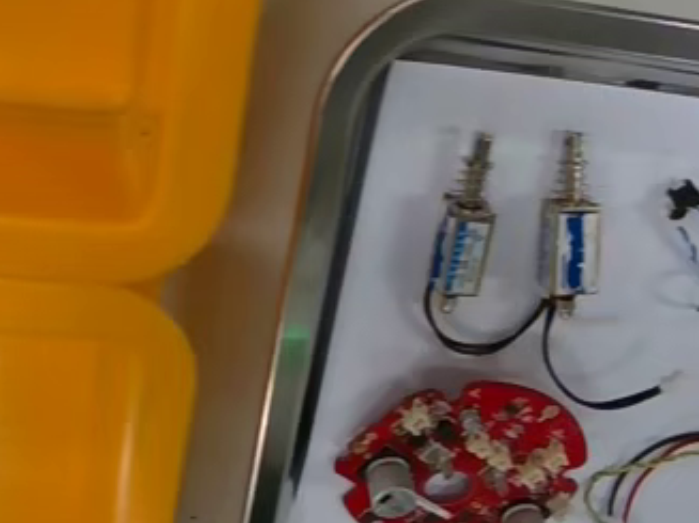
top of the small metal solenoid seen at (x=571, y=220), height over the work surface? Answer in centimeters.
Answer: Its top is 2cm up.
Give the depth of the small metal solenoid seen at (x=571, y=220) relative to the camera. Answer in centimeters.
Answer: I'd say 27cm.
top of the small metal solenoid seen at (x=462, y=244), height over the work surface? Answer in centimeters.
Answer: Its top is 2cm up.
